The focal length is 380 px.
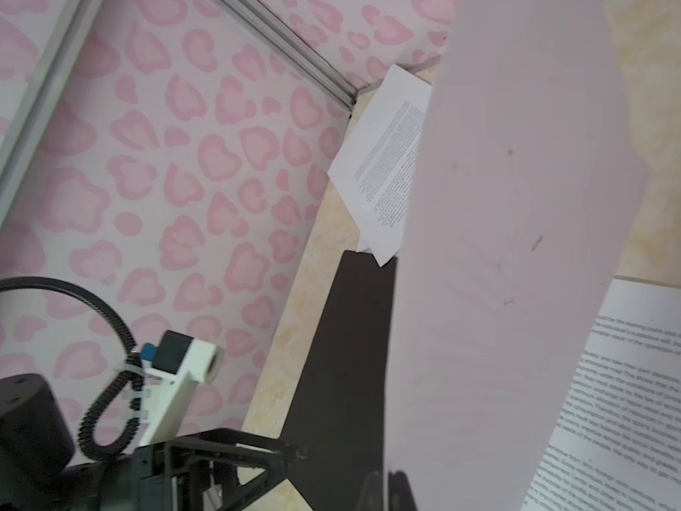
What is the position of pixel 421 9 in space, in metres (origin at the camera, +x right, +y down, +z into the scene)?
(0.117, -0.318, 0.531)

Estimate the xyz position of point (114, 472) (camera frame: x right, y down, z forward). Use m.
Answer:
(-0.165, 0.152, 0.291)

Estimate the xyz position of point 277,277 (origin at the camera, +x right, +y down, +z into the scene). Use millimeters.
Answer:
(-117, 44, 759)

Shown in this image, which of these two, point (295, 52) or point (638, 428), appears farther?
point (295, 52)

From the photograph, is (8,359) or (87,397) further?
(87,397)

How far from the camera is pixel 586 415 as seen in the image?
0.813 ft

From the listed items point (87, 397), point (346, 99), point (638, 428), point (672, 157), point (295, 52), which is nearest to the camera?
point (638, 428)

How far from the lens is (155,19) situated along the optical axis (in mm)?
623

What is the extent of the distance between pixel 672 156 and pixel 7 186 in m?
0.715

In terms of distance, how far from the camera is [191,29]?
65.0cm

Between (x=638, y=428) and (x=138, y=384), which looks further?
(x=138, y=384)

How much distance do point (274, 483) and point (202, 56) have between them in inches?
24.67

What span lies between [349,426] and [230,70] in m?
0.577

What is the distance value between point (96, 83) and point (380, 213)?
44.0 centimetres

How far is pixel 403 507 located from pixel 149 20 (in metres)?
0.723

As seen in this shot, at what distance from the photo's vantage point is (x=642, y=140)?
285mm

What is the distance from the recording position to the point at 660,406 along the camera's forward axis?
21.6cm

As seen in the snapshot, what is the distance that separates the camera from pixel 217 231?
2.284ft

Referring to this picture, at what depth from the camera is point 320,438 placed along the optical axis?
47.4 cm

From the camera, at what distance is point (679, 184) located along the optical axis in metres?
0.255

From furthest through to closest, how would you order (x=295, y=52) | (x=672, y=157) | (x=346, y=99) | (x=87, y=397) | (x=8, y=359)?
1. (x=346, y=99)
2. (x=295, y=52)
3. (x=87, y=397)
4. (x=8, y=359)
5. (x=672, y=157)

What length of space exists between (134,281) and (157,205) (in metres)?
0.119

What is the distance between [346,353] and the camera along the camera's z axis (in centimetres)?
48.9
